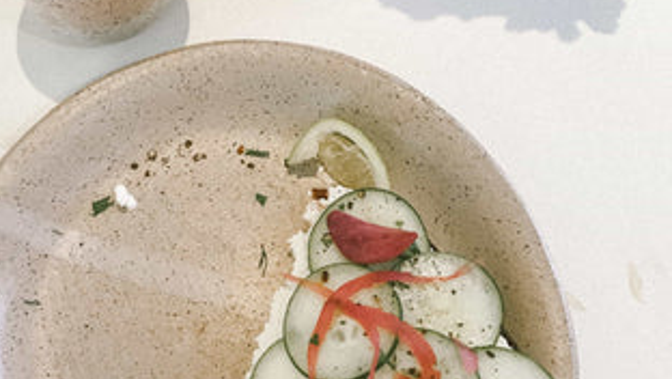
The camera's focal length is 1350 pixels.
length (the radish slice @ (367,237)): 3 centimeters.
